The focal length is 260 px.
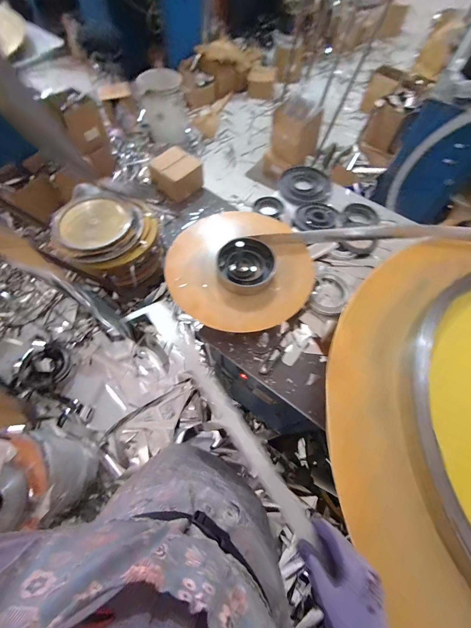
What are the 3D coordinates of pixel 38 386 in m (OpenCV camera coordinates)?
(-0.990, 0.361, 1.318)

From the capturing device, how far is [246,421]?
4.107 ft

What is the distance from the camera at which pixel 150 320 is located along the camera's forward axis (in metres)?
1.487

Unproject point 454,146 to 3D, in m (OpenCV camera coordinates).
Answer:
(1.089, -0.830, 1.306)

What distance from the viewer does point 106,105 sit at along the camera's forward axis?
206.0cm

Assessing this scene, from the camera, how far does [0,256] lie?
163.3 centimetres

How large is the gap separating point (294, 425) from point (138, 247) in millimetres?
1107

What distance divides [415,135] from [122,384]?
1981 mm

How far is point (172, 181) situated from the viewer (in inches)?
60.22

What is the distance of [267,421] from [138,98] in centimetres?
260.0

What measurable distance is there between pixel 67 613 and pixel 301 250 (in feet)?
2.430

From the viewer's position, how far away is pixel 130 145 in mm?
2161

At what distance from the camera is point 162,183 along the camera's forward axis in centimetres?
153.3

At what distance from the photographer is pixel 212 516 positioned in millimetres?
390

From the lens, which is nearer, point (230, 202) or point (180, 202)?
point (180, 202)

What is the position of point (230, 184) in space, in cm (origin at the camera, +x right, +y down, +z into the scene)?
(-3.6, -100.4, 203.0)

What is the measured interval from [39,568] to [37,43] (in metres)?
2.582

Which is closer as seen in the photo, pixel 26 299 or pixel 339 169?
pixel 26 299

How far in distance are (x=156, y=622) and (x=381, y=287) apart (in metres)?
0.691

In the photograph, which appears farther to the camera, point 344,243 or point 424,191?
point 424,191

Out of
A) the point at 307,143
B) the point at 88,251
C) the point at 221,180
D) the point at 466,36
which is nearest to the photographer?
the point at 88,251

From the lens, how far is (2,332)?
146.1 cm

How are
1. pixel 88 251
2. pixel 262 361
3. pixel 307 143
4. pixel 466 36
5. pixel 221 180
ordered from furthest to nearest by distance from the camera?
pixel 221 180 > pixel 307 143 > pixel 466 36 > pixel 88 251 > pixel 262 361
